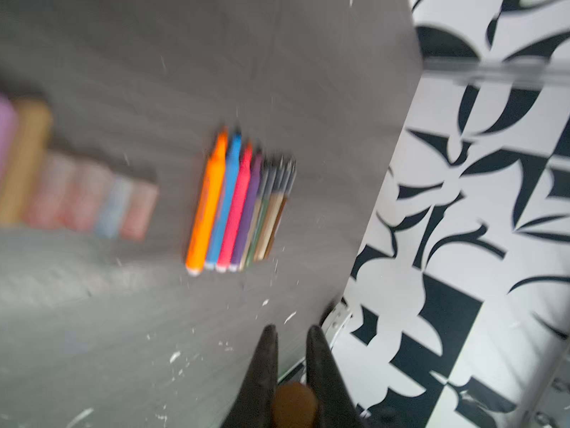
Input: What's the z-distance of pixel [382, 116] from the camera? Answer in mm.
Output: 475 millimeters
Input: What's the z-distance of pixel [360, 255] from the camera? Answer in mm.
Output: 730 millimeters
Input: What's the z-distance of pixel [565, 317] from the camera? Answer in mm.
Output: 480 millimeters
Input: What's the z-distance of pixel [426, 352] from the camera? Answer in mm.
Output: 627 millimeters
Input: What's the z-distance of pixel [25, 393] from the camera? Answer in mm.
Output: 167 millimeters
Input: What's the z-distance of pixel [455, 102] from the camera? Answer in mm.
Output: 585 millimeters
